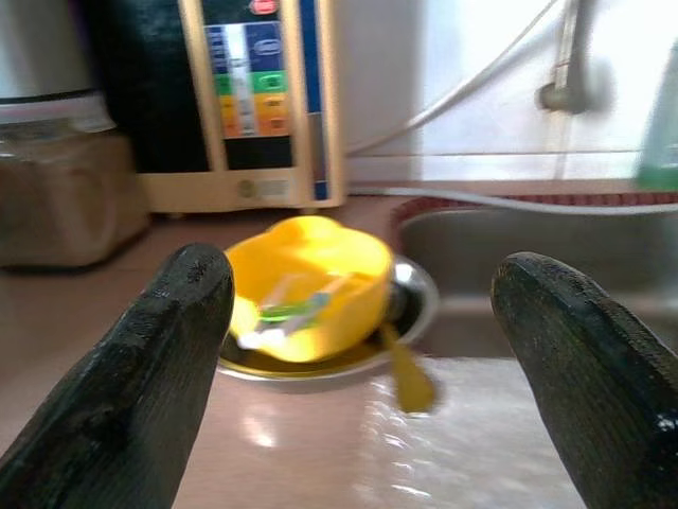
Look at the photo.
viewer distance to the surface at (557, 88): 527 mm
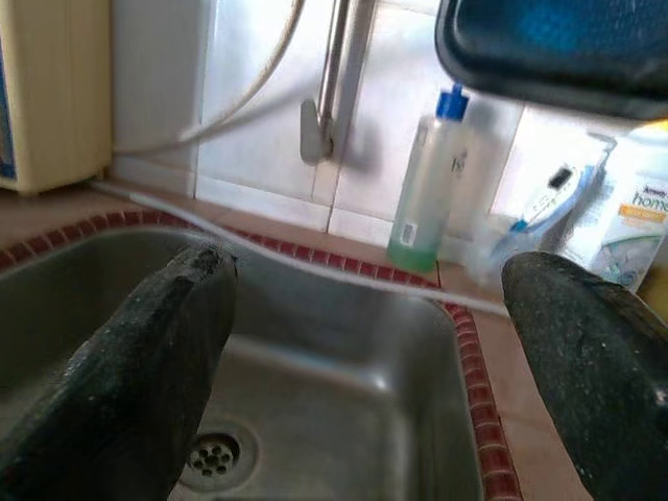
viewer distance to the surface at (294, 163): 533 mm
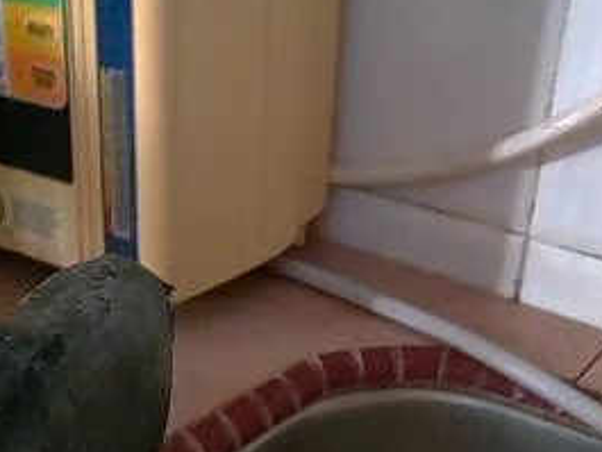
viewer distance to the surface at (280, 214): 445 mm
